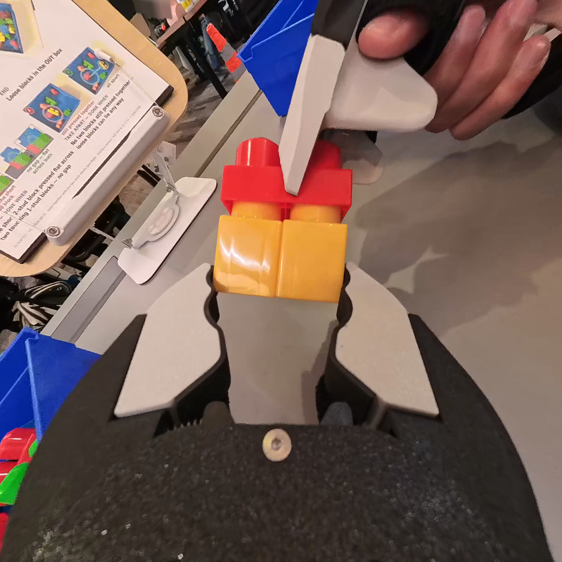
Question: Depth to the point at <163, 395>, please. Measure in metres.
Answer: The depth is 0.062 metres.

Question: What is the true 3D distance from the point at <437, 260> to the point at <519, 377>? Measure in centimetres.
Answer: Estimated: 8.6 centimetres.

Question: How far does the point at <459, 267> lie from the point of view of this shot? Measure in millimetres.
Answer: It's about 169 millimetres away.

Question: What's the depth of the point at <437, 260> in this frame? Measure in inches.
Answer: The depth is 7.0 inches.

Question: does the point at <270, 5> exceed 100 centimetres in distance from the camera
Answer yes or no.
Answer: Yes

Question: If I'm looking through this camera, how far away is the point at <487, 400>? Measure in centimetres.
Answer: Estimated at 6.1 centimetres.

